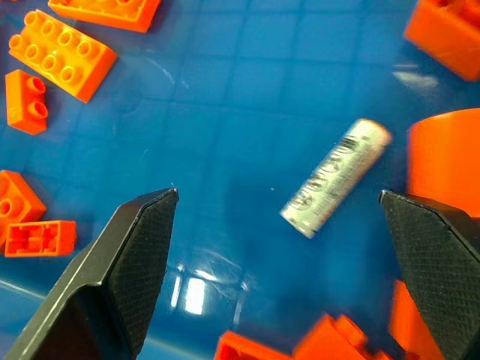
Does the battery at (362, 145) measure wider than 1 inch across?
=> no
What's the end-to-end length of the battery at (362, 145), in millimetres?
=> It measures roughly 51 millimetres.
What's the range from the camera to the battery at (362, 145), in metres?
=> It's roughly 0.112 metres from the lens.
